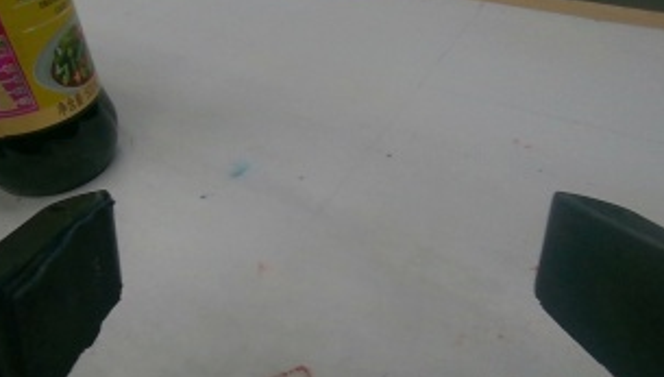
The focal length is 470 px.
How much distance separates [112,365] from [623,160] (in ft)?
0.791

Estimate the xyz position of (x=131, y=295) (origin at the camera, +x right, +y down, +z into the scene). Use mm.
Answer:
(-73, 39, 166)

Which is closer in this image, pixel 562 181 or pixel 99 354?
pixel 99 354

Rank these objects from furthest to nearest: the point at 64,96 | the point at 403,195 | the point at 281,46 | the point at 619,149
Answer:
the point at 281,46, the point at 619,149, the point at 403,195, the point at 64,96

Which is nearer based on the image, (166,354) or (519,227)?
(166,354)

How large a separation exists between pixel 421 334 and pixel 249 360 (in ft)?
0.190

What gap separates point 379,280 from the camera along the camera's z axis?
0.177 meters

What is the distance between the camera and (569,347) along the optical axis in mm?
160

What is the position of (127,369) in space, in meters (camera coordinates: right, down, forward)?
(-0.065, 0.058, 0.145)

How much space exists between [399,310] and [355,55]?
0.197 metres

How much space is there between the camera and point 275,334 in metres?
0.157

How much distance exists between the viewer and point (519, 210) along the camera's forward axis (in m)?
0.210

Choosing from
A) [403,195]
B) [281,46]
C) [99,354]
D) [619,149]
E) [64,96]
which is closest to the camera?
[99,354]

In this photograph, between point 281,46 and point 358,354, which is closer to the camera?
point 358,354

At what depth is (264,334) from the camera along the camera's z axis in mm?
157

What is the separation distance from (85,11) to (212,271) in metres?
0.297

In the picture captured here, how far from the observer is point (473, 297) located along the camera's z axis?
6.83 inches

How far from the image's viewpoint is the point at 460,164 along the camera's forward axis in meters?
0.232

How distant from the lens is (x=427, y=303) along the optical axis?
0.558 feet

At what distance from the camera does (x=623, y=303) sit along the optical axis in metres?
0.080

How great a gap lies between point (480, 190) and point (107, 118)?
17.1cm

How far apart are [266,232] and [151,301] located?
2.07 inches

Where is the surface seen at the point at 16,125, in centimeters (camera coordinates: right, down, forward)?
(-12.3, -2.5, 17.3)
